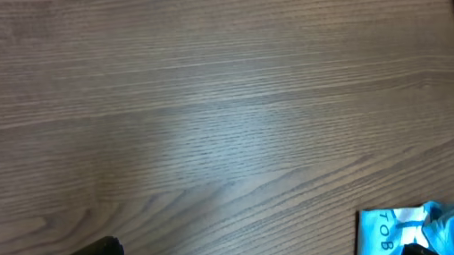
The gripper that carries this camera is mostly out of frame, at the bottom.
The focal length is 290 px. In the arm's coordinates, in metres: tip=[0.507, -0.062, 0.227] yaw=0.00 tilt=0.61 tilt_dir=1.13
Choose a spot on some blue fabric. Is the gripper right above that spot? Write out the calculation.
Blue fabric: pixel (449, 229)
Where the gripper would land: (200, 199)
Error right in the picture ≈ 0.294 m
Error up in the picture ≈ -0.035 m
Picture right, in the arm's axes = (cos(yaw), sin(yaw)) = (cos(0.00), sin(0.00)) = (1.000, 0.000)
Picture up, in the arm's axes = (-sin(yaw), cos(yaw)) = (0.000, 1.000)
Move = error right × picture right + error up × picture up = 0.294 × (1.000, 0.000) + (-0.035) × (0.000, 1.000) = (0.294, -0.035) m
New position = tip + move = (0.507, -0.062) + (0.294, -0.035) = (0.801, -0.097) m
Distance to move = √(0.294² + (-0.035)²) = 0.296 m
Lined up (within 0.02 m)? 0.296 ≥ 0.02, so no
